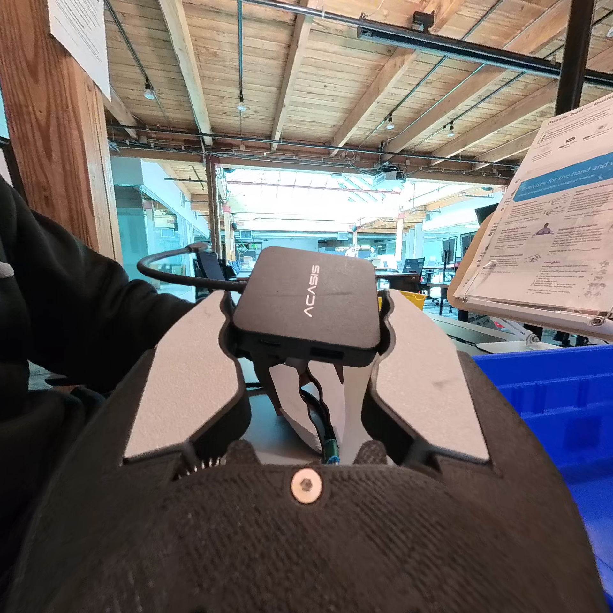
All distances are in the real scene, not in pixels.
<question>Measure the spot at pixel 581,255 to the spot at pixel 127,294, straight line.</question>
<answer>660 mm.</answer>
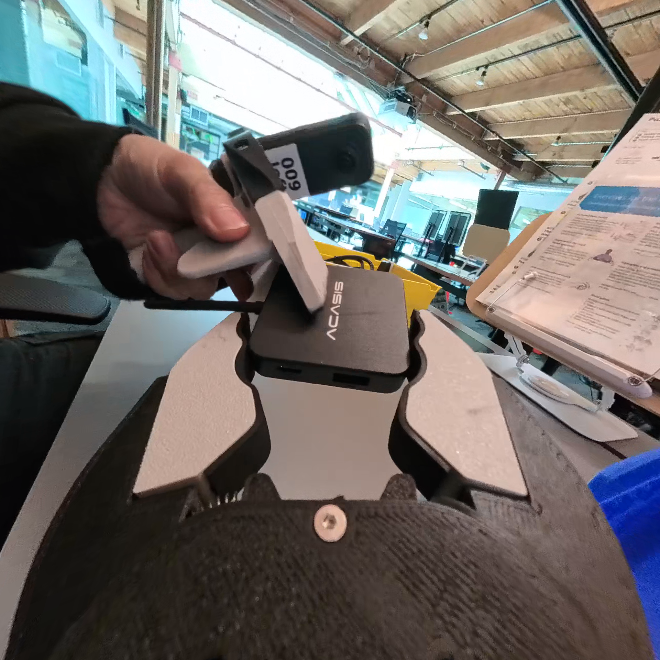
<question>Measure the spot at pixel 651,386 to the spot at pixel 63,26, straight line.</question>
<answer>6763 mm.</answer>
